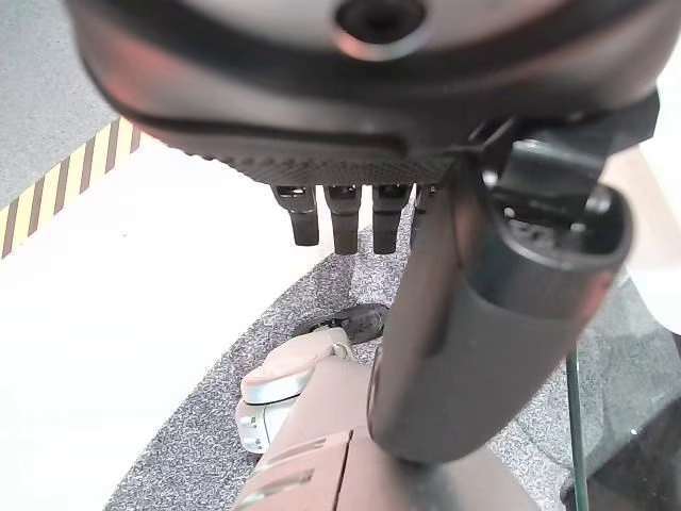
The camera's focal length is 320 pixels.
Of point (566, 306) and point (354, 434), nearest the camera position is point (566, 306).
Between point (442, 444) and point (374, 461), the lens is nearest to point (442, 444).
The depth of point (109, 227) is 59.0 cm.
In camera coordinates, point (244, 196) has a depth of 61.2 cm.
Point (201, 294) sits 58.2 cm from the camera.
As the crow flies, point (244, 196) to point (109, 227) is 24.9 cm.
